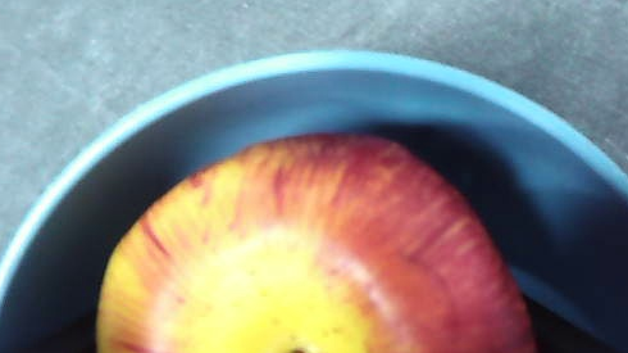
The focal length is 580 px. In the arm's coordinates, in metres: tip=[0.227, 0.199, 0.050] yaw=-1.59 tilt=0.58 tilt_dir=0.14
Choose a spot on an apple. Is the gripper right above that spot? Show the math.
Apple: at (312, 309)
Going straight down, the gripper lands at: (322, 300)
Gap right in the image ≈ 0.003 m
Gap up in the image ≈ 0.000 m
Image right, in the arm's axes = (cos(yaw), sin(yaw)) = (cos(-1.59), sin(-1.59)) = (-0.019, -1.000)
Image up, in the arm's axes = (-sin(yaw), cos(yaw)) = (1.000, -0.019)
Move = gap right * image right + gap up * image up = 0.003 * (-0.019, -1.000) + 0.000 * (1.000, -0.019) = (0.000, -0.003) m
New position = tip + move = (0.227, 0.199) + (0.000, -0.003) = (0.227, 0.196) m
Distance to move = sqrt(0.000^2 + (-0.003)^2) = 0.003 m
Lined up (within 0.02 m)? 0.003 < 0.02, so yes
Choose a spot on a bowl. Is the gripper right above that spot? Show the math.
Bowl: at (585, 245)
Going straight down, the gripper lands at: (322, 300)
Gap right in the image ≈ 0.052 m
Gap up in the image ≈ 0.012 m
Image right, in the arm's axes = (cos(yaw), sin(yaw)) = (cos(-1.59), sin(-1.59)) = (-0.019, -1.000)
Image up, in the arm's axes = (-sin(yaw), cos(yaw)) = (1.000, -0.019)
Move = gap right * image right + gap up * image up = 0.052 * (-0.019, -1.000) + 0.012 * (1.000, -0.019) = (0.011, -0.052) m
New position = tip + move = (0.227, 0.199) + (0.011, -0.052) = (0.238, 0.147) m
Distance to move = sqrt(0.011^2 + (-0.052)^2) = 0.053 m
Lined up (within 0.02 m)? 0.053 >= 0.02, so no
